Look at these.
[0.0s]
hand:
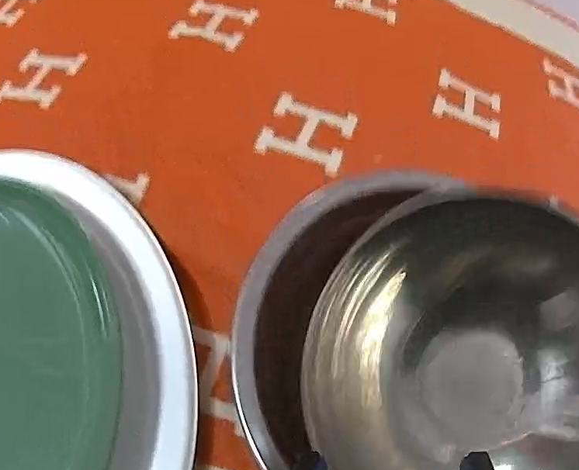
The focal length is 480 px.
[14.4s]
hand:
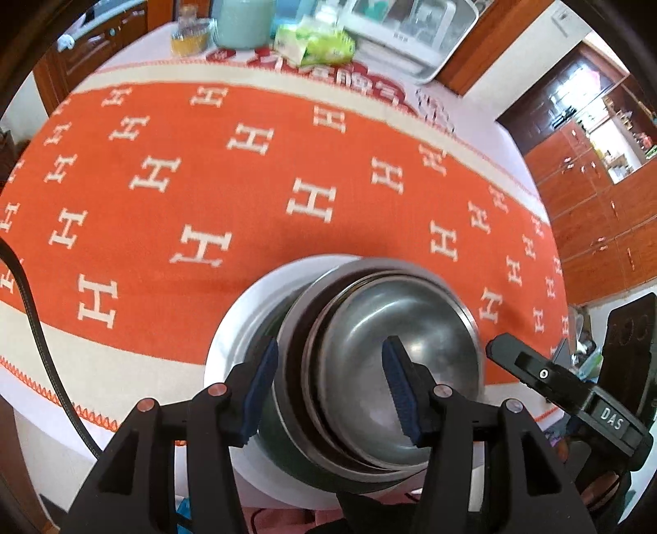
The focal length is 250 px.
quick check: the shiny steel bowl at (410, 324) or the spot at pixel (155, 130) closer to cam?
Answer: shiny steel bowl at (410, 324)
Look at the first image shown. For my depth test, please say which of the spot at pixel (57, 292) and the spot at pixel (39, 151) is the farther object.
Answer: spot at pixel (39, 151)
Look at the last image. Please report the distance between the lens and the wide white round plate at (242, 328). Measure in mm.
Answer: 177
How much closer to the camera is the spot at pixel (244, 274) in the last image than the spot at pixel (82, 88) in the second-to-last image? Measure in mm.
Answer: 49
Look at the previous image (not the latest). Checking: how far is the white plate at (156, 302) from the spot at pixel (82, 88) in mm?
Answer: 153
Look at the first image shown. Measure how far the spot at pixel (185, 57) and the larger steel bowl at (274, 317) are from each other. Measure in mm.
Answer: 190
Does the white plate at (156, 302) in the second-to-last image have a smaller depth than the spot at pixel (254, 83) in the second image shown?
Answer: yes
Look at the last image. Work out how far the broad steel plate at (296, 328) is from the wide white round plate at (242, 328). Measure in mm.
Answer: 67
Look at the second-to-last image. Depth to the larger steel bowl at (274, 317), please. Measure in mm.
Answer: 159
